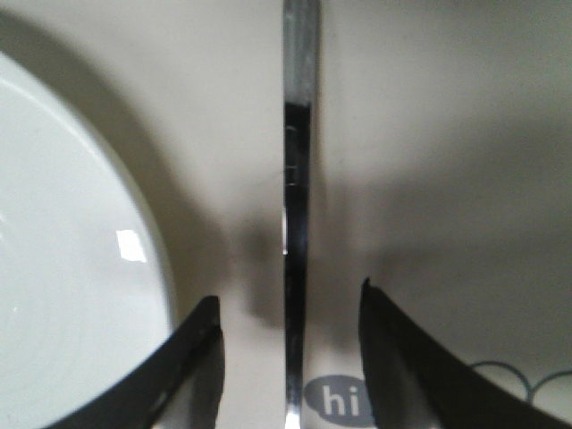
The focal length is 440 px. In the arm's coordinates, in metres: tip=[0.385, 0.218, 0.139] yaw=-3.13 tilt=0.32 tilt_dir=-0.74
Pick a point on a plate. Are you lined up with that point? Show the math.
Plate: pixel (86, 290)
Where the gripper would land: (309, 297)
Error right in the image ~ -0.076 m
Error up in the image ~ 0.000 m
Image right, in the arm's axes = (cos(yaw), sin(yaw)) = (cos(-3.13), sin(-3.13)) = (-1.000, -0.012)
Image up, in the arm's axes = (-sin(yaw), cos(yaw)) = (0.012, -1.000)
Move = error right * image right + error up * image up = -0.076 * (-1.000, -0.012) + 0.000 * (0.012, -1.000) = (0.076, 0.001) m
New position = tip + move = (0.385, 0.218) + (0.076, 0.001) = (0.461, 0.219) m
Length of the move = sqrt(0.076**2 + 0.001**2) = 0.076 m
Lined up (within 0.02 m)? 0.076 >= 0.02, so no
